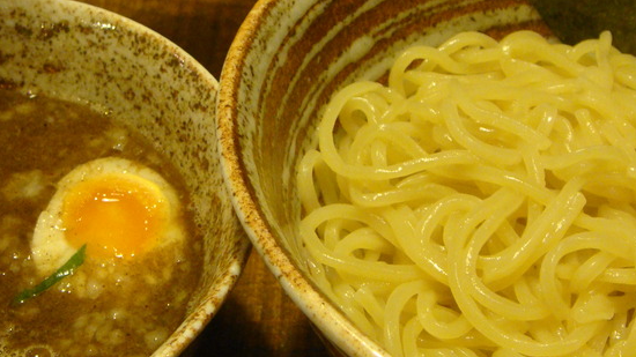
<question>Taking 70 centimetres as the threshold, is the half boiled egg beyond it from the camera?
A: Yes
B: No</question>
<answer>B</answer>
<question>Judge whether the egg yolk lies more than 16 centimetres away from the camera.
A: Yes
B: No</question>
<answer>A</answer>
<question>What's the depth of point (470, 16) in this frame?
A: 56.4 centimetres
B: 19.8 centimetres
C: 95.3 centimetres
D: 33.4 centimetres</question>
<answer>D</answer>
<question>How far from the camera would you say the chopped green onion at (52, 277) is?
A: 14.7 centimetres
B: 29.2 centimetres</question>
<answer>B</answer>
